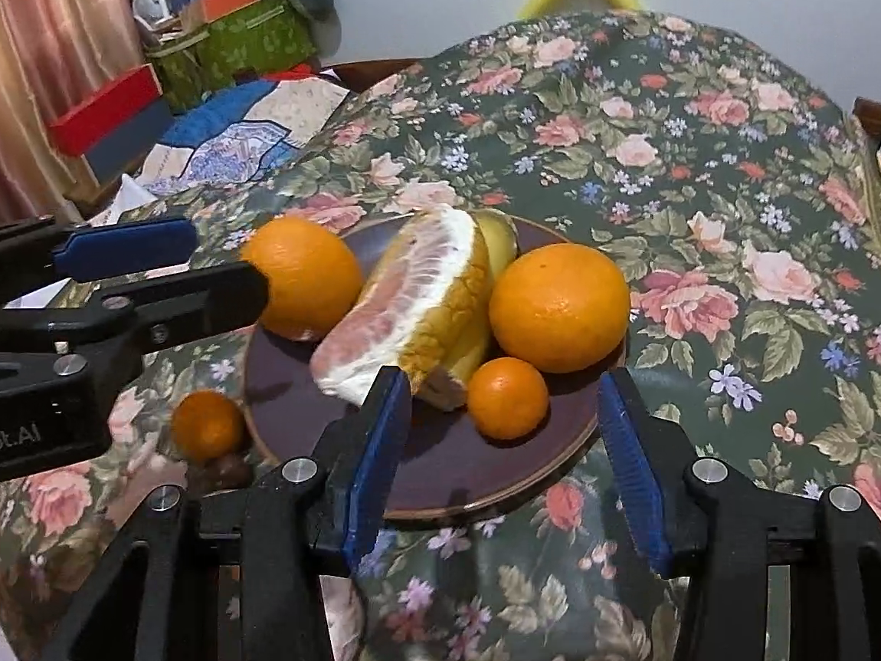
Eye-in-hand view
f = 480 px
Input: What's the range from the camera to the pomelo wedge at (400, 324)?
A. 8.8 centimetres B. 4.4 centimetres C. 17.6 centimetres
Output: C
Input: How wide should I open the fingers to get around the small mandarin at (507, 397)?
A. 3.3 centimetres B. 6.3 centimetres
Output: A
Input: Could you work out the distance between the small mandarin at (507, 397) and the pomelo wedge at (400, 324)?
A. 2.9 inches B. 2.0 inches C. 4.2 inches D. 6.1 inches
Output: B
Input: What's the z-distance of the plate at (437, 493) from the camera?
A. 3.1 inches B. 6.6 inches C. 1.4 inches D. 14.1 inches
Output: B
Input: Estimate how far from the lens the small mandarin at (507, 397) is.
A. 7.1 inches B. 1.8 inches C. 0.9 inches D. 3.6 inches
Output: A
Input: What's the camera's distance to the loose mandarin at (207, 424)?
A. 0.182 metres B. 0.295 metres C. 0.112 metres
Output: A
